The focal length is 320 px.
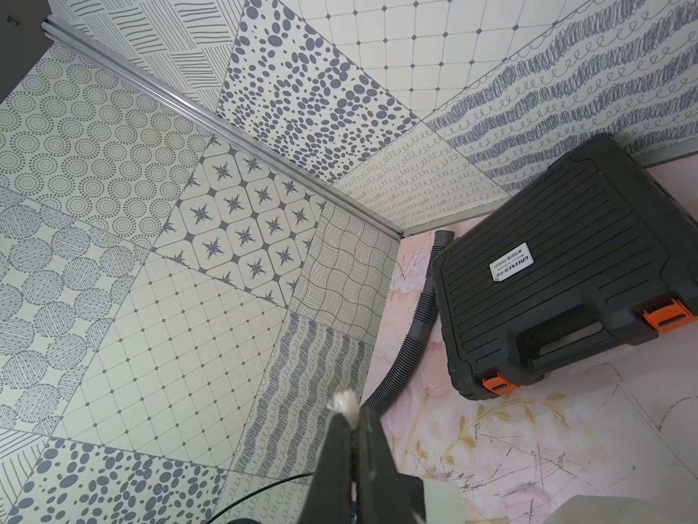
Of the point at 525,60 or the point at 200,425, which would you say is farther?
the point at 200,425

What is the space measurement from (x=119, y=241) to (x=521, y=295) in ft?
2.57

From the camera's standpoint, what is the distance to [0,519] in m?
0.56

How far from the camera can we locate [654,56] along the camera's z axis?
37.7cm

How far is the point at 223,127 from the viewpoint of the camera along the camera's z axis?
0.80 meters

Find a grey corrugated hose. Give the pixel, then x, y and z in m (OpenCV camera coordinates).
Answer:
(402,361), at (0.120, 0.205, 0.720)

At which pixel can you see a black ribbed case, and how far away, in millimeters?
(580, 276), 429 millimeters

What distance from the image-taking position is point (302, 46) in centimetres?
52.9

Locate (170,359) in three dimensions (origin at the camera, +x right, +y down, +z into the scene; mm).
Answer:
(-389, 197, 704)

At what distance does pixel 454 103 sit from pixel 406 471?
0.65m

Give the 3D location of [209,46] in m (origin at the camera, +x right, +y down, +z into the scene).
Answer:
(-0.265, -0.382, 0.593)

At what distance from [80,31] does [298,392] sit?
2.976ft

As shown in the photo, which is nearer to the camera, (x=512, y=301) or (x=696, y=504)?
(x=696, y=504)

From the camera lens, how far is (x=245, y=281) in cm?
80.1

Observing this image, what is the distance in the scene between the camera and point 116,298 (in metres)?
0.67

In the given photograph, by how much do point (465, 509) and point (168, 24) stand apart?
3.084ft

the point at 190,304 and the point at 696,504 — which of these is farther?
the point at 190,304

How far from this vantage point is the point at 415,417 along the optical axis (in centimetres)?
68.1

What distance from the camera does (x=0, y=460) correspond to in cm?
56.6
